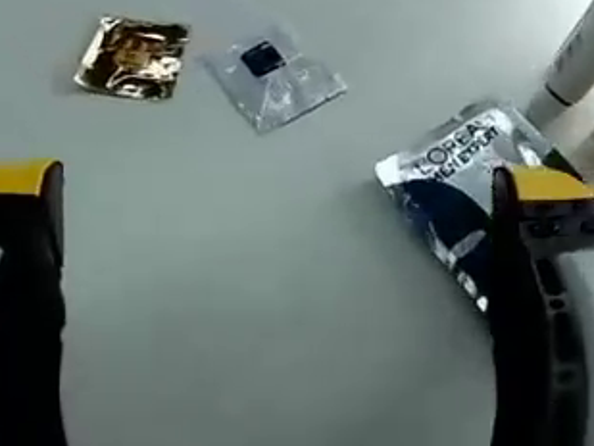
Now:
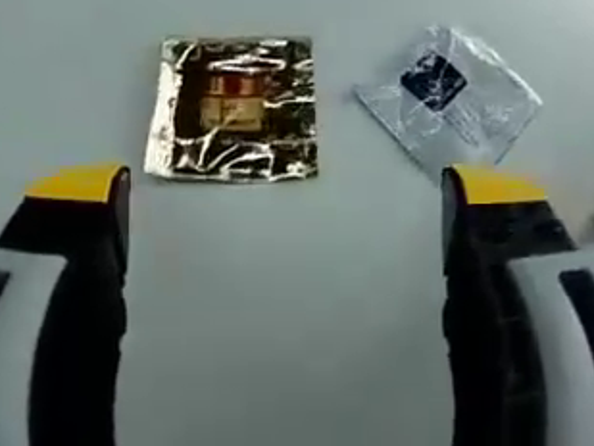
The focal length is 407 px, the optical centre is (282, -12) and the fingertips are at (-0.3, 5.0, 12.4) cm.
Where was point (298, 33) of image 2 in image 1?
[184, 22]
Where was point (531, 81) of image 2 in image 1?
[347, 75]
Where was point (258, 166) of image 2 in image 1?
[134, 89]
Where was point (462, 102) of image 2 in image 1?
[278, 75]
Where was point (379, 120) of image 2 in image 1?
[219, 77]
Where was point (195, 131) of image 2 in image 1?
[108, 67]
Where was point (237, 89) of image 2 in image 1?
[138, 46]
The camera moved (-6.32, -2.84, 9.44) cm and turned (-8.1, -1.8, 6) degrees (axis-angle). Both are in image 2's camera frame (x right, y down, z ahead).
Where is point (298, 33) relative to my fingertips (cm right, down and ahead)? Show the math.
Match in image 1: (184, 22)
Lens distortion: small
Without the rotation = (184, 22) rotated by (8.1, 1.8, -6) degrees = (199, -26)
Parallax in x = 199 - 298 = -99 px
Pixels from centre = 199 - 282 = -83 px
Depth = (focal length * move right - pixels from centre * move ahead) / parallax = (407 * (-6.32) - (-83) * 9.44) / (-99) = (-2572.24 - (-783.52)) / (-99) = -1788.72 / (-99) = 18.1 cm
Right of the camera = (x - centre x) * depth / focal length = (298 - 282) * 18.1 / 407 = 0.7 cm
Down from the camera = (y - centre y) * depth / focal length = (33 - (-12)) * 18.1 / 407 = 2.0 cm
Offset = (right, down, depth) - fingertips = (0.7, 2.0, 18.1) - (-0.3, 5.0, 12.4) = (1.0, -3.0, 5.7) cm
Would the fingertips close on that exact spot? no
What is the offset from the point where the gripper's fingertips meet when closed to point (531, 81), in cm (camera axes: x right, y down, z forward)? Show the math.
Match in image 1: (347, 75)
Lens distortion: too large to triangulate
Estimated depth ~ 15.4 cm
Right of the camera ~ 11.2 cm
Down from the camera ~ 4.2 cm
Offset = (right, down, depth) - fingertips = (11.2, 4.2, 15.4) - (-0.3, 5.0, 12.4) = (11.5, -0.8, 3.0) cm
Would the fingertips close on that exact spot? no
